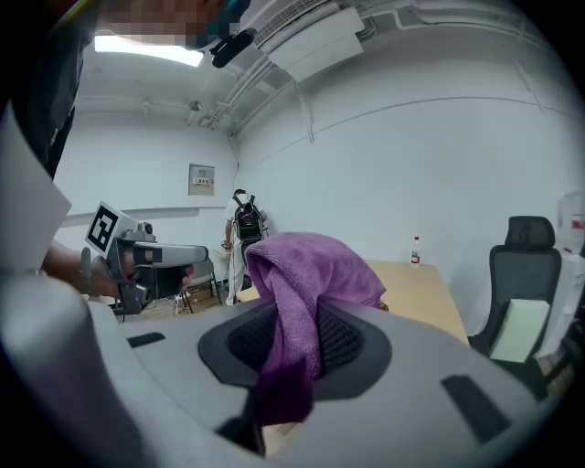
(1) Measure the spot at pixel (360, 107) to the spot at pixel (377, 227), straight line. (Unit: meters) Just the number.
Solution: 1.25
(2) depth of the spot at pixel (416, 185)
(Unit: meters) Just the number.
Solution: 0.85
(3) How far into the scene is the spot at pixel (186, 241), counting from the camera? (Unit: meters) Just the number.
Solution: 2.12
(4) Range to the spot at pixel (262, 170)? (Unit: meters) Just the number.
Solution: 2.23
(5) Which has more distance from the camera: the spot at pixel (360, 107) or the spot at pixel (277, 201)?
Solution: spot at pixel (277, 201)
